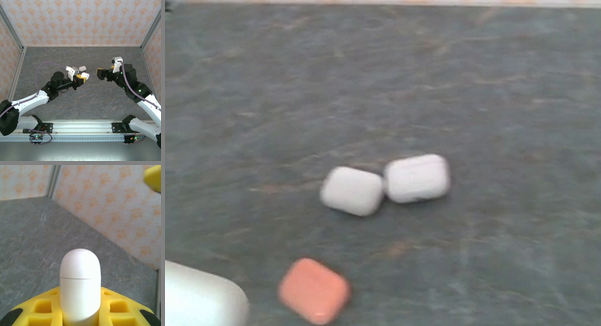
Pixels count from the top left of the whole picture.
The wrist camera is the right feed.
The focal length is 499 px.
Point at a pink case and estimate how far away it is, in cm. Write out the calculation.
Position in the image: (314, 291)
Opposite edges: (299, 314), (329, 269)
Apparent size = √((329 - 299)² + (314 - 269)²) = 54 px
Actual size ≈ 4.3 cm
Depth = focal length · actual size / apparent size = 499 · 4.3 / 54 = 39.7 cm
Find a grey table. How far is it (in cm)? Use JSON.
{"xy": [576, 156], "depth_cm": 45.7}
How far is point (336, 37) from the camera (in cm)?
67.3
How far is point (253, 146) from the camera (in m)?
0.582
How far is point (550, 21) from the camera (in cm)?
57.9
